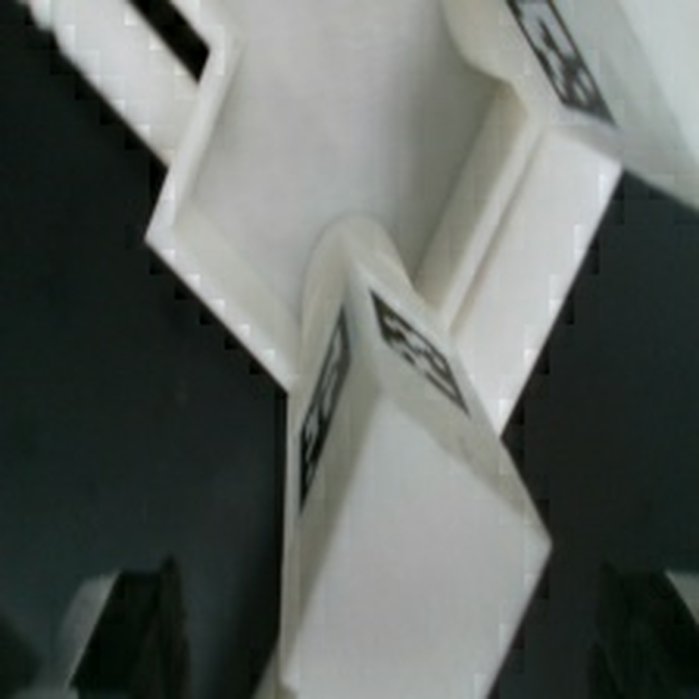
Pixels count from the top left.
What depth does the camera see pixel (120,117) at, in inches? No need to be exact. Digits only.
6
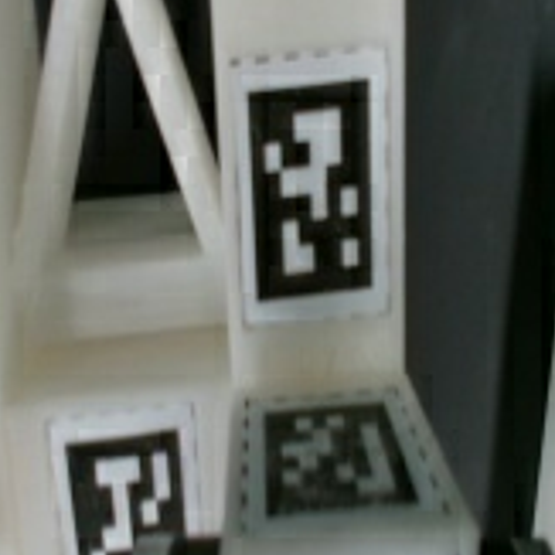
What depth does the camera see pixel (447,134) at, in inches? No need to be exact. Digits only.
7
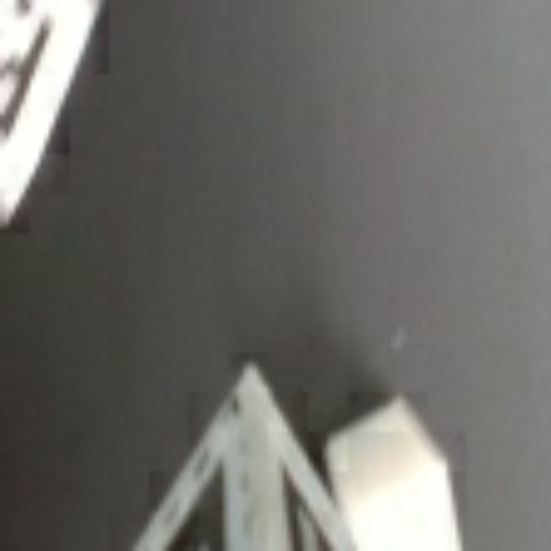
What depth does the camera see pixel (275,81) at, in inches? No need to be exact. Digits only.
8
